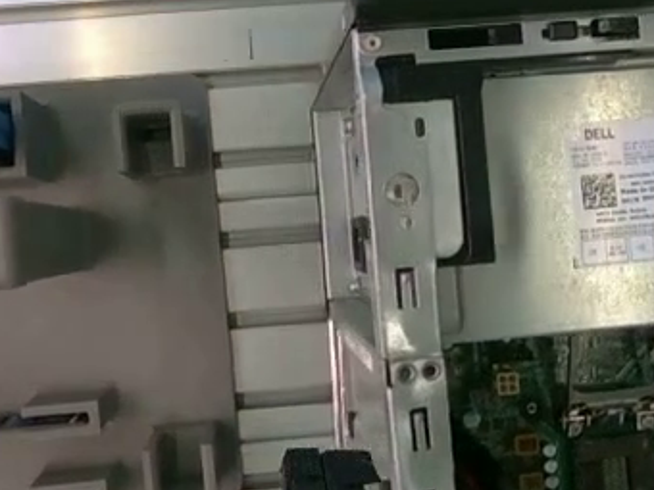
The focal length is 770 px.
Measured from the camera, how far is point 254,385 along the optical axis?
1.239ft

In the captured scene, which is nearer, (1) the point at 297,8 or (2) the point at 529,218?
(2) the point at 529,218

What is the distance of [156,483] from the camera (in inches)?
12.99

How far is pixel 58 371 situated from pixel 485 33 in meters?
0.26

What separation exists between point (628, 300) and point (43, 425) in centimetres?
25.4

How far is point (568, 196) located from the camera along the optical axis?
0.23 metres

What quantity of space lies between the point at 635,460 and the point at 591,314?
0.18 meters

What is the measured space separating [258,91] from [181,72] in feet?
0.13

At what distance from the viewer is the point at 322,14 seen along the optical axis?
37.6 centimetres

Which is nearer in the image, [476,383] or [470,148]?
[470,148]

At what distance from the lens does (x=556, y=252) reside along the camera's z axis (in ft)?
0.74

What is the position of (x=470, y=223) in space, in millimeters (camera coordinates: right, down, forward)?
(39, -6, 212)

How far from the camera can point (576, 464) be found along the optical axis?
0.37 meters

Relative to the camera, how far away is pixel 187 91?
1.204 feet

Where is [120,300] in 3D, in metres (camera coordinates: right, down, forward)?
(-0.100, 0.027, 0.364)

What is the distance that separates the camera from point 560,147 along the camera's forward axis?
0.23 metres

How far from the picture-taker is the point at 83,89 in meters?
0.36

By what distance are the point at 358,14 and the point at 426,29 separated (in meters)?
0.02

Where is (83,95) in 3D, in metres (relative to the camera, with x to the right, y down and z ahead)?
(-0.119, -0.073, 0.362)

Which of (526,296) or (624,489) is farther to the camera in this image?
(624,489)

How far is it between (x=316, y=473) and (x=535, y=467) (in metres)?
0.24
